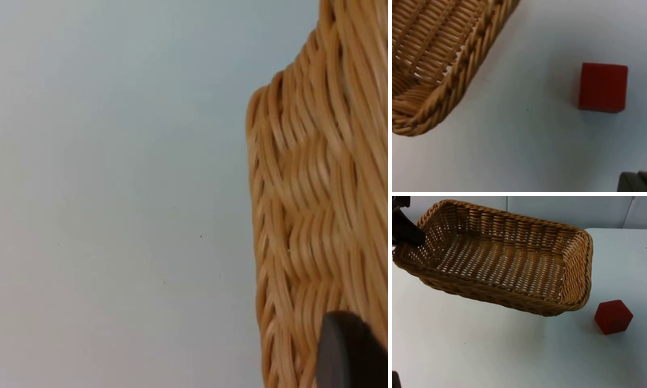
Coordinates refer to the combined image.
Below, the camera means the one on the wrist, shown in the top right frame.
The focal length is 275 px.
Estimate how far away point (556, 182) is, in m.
0.34
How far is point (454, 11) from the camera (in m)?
0.35
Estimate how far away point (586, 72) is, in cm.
30.5
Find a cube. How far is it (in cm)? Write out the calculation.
Location: (603, 86)
Opposite edges: (580, 86), (626, 89)
Size in the image = √((626 − 580)² + (89 − 86)²) = 46 px
True size ≈ 4.8 cm
Distance = focal length × true size ÷ size in the image = 275 × 4.8 ÷ 46 = 28.7 cm
